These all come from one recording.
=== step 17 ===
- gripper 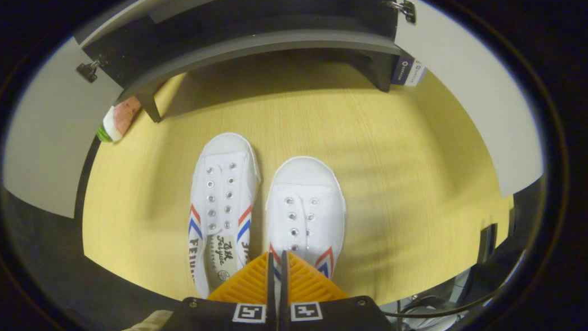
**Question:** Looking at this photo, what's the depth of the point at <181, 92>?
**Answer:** around 35 centimeters

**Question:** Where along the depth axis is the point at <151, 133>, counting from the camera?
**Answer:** around 30 centimeters

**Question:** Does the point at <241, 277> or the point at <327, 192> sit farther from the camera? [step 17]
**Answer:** the point at <327, 192>

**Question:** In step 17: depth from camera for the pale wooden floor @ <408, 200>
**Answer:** around 22 centimeters

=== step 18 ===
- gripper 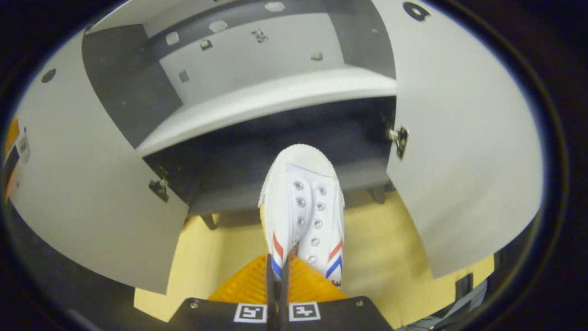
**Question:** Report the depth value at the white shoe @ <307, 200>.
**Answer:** around 14 centimeters

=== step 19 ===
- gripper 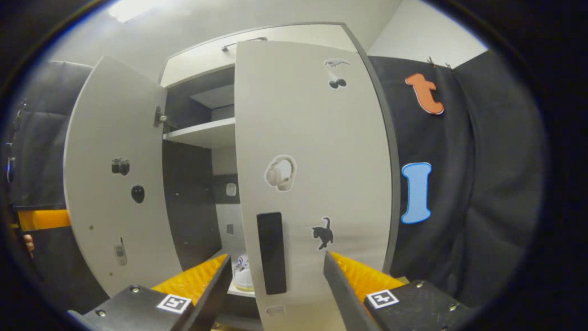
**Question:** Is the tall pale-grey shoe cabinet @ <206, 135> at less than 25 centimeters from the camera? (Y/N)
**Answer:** N

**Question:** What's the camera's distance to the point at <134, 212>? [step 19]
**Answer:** around 23 centimeters

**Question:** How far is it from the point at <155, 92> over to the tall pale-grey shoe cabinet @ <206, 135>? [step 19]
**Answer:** around 20 centimeters

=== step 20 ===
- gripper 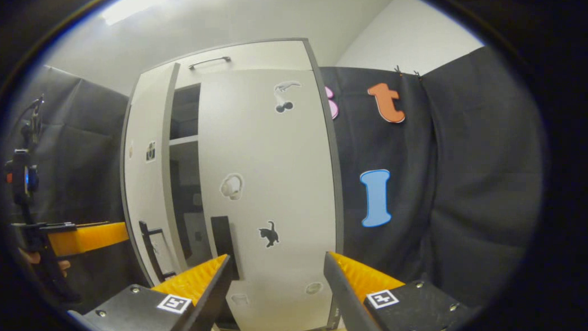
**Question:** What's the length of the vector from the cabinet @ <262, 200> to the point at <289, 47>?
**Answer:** around 46 centimeters

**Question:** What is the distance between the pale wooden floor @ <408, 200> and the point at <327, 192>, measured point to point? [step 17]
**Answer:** around 13 centimeters

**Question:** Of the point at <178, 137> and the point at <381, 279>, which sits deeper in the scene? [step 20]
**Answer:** the point at <178, 137>

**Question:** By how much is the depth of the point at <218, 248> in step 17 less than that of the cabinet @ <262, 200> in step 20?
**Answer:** 15 centimeters

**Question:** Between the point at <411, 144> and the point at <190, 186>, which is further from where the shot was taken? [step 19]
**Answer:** the point at <411, 144>

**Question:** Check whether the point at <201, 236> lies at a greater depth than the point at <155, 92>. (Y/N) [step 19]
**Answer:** Y

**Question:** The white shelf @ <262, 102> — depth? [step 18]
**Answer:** around 25 centimeters

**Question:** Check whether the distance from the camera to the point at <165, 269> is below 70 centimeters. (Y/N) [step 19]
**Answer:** Y

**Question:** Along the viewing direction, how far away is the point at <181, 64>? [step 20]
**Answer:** around 37 centimeters

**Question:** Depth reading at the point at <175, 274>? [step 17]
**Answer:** around 18 centimeters

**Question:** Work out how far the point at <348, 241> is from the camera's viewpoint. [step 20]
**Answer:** around 82 centimeters

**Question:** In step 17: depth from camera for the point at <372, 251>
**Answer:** around 19 centimeters

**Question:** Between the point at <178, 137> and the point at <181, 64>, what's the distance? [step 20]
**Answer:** around 35 centimeters

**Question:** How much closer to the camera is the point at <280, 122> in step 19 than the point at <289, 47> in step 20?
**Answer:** 14 centimeters

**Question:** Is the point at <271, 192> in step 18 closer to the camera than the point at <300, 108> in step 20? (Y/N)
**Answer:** Y

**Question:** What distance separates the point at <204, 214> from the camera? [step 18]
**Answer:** around 37 centimeters

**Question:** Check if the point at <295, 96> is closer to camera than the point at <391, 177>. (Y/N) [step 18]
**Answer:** Y

